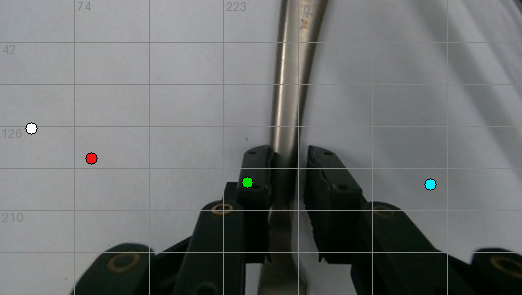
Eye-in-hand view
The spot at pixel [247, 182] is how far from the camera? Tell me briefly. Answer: Roughly 0.071 m.
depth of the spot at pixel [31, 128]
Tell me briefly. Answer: Roughly 0.105 m.
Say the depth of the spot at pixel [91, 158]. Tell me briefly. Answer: About 0.106 m.
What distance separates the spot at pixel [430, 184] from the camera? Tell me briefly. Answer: I'd say 0.106 m.
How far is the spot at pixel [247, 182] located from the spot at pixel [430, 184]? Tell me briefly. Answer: roughly 0.079 m
